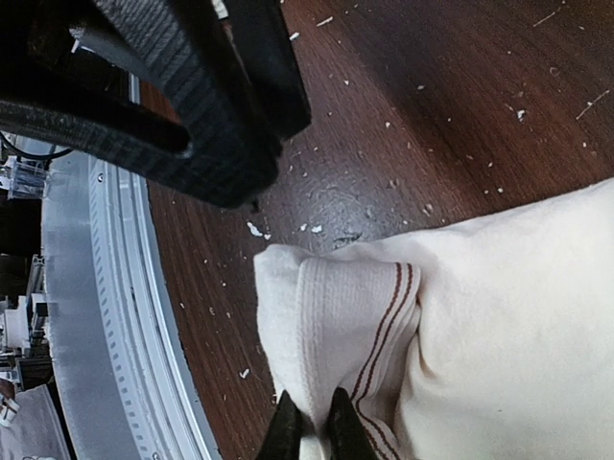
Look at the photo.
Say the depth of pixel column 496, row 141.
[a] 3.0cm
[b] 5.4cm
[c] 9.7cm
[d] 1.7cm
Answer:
c
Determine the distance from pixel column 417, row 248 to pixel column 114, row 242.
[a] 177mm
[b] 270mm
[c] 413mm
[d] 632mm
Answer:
b
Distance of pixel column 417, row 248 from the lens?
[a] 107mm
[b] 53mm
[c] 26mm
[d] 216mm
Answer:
a
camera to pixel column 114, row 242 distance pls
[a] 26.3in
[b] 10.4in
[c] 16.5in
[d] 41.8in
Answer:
b
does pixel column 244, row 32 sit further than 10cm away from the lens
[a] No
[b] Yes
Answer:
a
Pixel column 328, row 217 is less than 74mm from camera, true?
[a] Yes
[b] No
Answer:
b
